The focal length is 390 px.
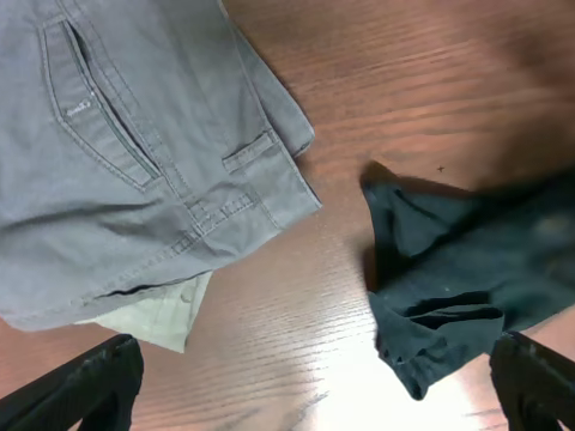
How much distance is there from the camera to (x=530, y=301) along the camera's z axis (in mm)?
324

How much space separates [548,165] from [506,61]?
0.345 feet

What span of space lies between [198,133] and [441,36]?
0.785ft

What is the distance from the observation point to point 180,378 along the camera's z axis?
0.37 meters

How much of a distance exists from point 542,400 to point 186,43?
283 mm

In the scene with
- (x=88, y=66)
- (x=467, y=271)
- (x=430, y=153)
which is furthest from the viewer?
(x=430, y=153)

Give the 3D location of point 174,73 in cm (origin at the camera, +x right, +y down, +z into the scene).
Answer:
(-7.8, -9.9, 27.6)

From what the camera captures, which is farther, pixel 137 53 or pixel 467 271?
pixel 467 271

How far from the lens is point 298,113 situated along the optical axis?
32.6cm

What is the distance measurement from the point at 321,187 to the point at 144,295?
17.4 cm

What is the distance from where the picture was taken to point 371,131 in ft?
1.16

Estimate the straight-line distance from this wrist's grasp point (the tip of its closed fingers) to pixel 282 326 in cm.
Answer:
27.8

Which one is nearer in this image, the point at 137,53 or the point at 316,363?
the point at 137,53

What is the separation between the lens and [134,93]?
27.0 cm

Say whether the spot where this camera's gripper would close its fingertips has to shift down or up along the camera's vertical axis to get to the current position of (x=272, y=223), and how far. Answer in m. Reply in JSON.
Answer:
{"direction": "up", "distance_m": 0.028}

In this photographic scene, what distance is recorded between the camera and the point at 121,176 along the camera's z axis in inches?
10.78

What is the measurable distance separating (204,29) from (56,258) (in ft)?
0.60

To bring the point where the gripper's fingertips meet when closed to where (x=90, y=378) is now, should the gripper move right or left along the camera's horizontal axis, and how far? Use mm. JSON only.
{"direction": "left", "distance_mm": 45}

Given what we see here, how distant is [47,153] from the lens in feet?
0.84

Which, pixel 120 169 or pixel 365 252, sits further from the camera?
pixel 365 252

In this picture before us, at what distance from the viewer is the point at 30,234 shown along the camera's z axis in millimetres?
254

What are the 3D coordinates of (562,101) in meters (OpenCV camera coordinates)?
(0.257, -0.107, 0.343)

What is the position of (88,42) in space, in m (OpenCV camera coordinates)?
(-0.133, -0.116, 0.271)

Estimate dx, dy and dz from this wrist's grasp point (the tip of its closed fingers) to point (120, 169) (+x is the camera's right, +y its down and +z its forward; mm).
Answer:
(-119, -65, 177)

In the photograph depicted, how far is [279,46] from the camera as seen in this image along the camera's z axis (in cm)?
35.7

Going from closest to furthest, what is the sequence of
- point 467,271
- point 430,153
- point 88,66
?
point 88,66 < point 467,271 < point 430,153

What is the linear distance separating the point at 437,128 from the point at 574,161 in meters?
0.13
